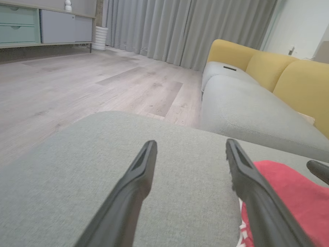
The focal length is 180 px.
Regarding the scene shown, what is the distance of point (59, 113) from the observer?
45.02 inches

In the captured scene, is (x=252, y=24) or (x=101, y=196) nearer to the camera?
(x=101, y=196)

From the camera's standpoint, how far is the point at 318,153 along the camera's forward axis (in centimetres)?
61.8

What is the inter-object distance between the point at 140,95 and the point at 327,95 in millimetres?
1395

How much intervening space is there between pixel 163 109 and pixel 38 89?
902 mm

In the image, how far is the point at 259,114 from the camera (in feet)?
2.420

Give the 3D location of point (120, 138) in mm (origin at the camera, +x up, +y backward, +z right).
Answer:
(-32, -375, -87)

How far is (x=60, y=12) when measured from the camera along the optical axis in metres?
2.078

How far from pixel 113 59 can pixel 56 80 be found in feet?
4.584

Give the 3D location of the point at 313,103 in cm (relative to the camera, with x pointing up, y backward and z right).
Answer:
(12.4, -94.7, 89.0)

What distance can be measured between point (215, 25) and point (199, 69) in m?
0.863

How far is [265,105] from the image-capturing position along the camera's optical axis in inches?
34.52

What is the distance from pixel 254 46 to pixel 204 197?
3.834m

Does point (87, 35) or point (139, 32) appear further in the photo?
point (139, 32)

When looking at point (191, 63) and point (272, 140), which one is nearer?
point (272, 140)

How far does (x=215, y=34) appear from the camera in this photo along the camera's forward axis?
3.373m

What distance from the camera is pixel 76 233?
7.91 inches

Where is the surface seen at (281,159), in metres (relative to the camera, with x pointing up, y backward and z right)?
(-0.089, -0.398, 0.286)

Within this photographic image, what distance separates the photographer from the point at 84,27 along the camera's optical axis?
8.360 ft

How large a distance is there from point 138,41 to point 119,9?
25.61 inches

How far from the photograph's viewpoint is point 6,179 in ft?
0.864

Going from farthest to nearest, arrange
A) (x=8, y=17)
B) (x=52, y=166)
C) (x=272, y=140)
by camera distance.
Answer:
(x=8, y=17), (x=272, y=140), (x=52, y=166)

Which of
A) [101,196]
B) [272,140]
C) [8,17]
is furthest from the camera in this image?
[8,17]
